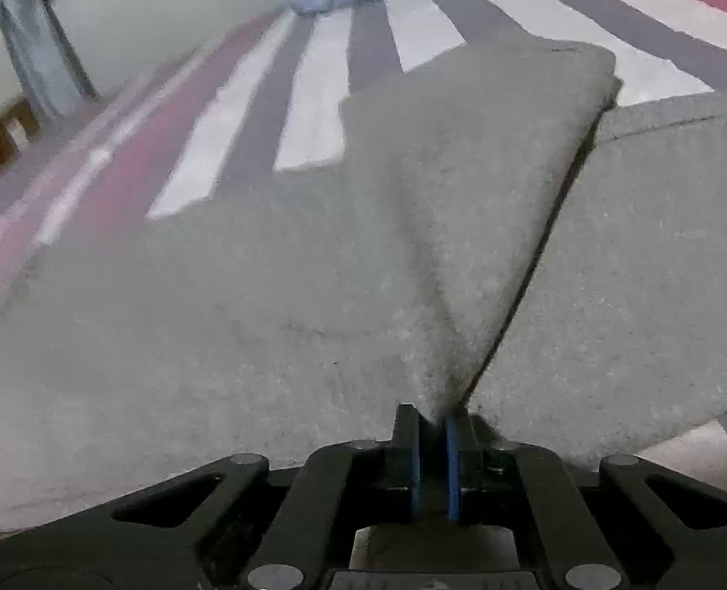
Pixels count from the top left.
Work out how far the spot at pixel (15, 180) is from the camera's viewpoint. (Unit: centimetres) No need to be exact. 86 centimetres
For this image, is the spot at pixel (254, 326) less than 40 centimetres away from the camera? yes
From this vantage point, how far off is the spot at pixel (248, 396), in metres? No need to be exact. 0.18 metres
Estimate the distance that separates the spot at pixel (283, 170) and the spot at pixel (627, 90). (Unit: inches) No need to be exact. 8 inches
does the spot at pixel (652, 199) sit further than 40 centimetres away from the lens no
